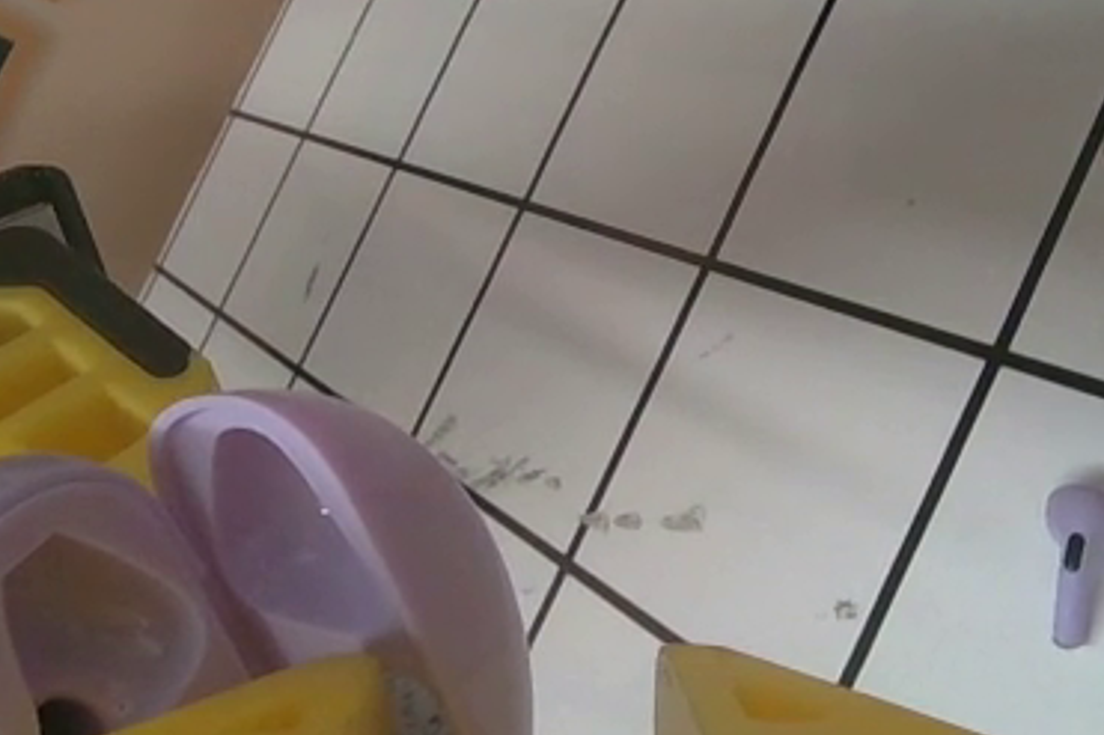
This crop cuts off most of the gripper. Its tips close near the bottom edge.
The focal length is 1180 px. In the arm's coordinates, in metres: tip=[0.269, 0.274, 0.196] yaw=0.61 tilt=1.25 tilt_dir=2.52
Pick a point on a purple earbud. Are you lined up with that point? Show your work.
Purple earbud: pixel (1087, 519)
Spot straight below the gripper: (522, 711)
Error right in the image ≈ -0.008 m (measured parallel to the ground, though from here the point appears right of the landing spot)
Error up in the image ≈ 0.074 m
Image right, in the arm's axes = (cos(yaw), sin(yaw)) = (cos(0.61), sin(0.61)) = (0.820, 0.573)
Image up, in the arm's axes = (-sin(yaw), cos(yaw)) = (-0.573, 0.820)
Move = error right × image right + error up × image up = -0.008 × (0.820, 0.573) + 0.074 × (-0.573, 0.820) = (-0.049, 0.056) m
New position = tip + move = (0.269, 0.274) + (-0.049, 0.056) = (0.220, 0.330) m
Distance to move = √((-0.049)² + 0.056²) = 0.074 m
Lined up (within 0.02 m)? 0.074 ≥ 0.02, so no
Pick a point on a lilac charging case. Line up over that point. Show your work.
Lilac charging case: pixel (31, 608)
Spot straight below the gripper: (522, 711)
Error right in the image ≈ -0.018 m
Error up in the image ≈ 0.005 m
Image right, in the arm's axes = (cos(yaw), sin(yaw)) = (cos(0.61), sin(0.61)) = (0.820, 0.573)
Image up, in the arm's axes = (-sin(yaw), cos(yaw)) = (-0.573, 0.820)
Move = error right × image right + error up × image up = -0.018 × (0.820, 0.573) + 0.005 × (-0.573, 0.820) = (-0.018, -0.006) m
New position = tip + move = (0.269, 0.274) + (-0.018, -0.006) = (0.251, 0.268) m
Distance to move = √((-0.018)² + (-0.006)²) = 0.019 m
Lined up to begin with (within 0.02 m)? 0.019 < 0.02, so yes
